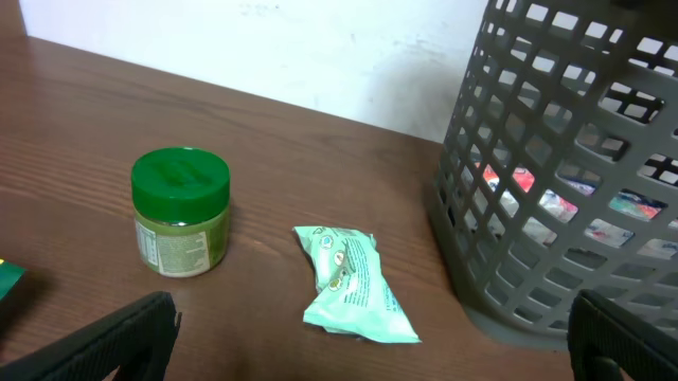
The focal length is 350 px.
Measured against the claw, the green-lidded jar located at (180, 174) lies left.
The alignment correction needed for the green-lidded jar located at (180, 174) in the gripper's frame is 114 mm left and 24 mm down.
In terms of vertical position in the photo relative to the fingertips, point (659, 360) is further down.
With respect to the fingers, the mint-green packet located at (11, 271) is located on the left.
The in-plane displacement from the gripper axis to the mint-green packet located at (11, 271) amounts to 191 mm left and 56 mm down.
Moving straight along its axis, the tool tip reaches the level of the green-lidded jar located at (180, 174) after 153 mm.
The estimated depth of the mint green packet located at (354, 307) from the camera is 240 mm.
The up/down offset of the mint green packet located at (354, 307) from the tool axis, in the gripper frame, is 107 mm down.
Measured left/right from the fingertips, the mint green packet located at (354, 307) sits 9 mm right.
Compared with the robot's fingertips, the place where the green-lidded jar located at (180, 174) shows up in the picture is higher.
